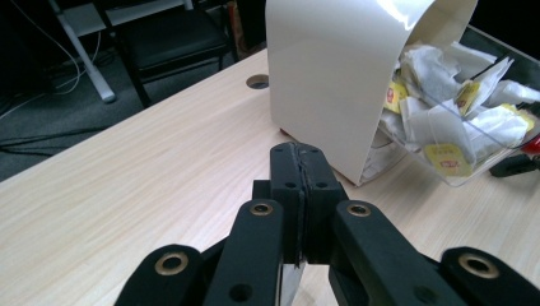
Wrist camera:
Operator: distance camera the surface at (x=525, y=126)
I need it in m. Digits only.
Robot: 0.212
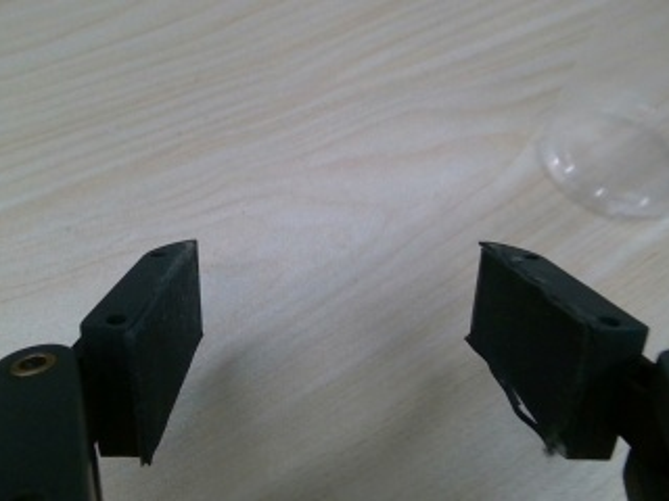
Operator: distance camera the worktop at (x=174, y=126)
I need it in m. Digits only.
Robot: 0.151
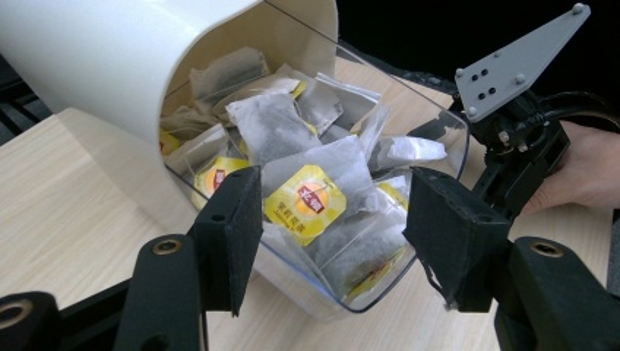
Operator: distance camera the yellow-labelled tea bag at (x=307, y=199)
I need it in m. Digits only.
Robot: 0.148
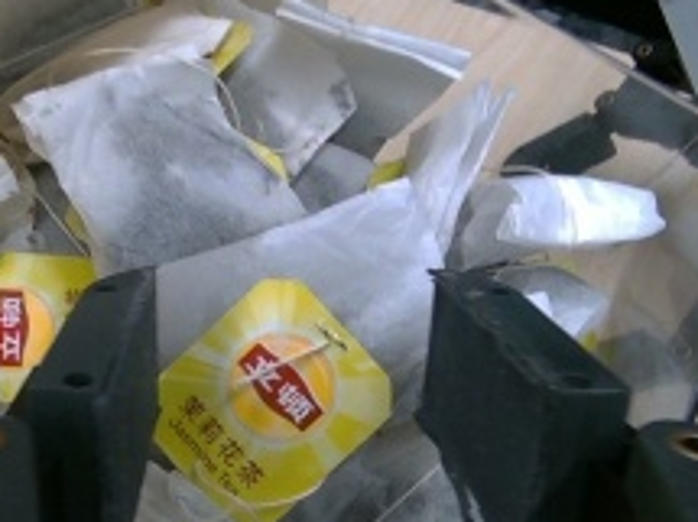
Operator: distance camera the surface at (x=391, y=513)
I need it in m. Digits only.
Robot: 0.118
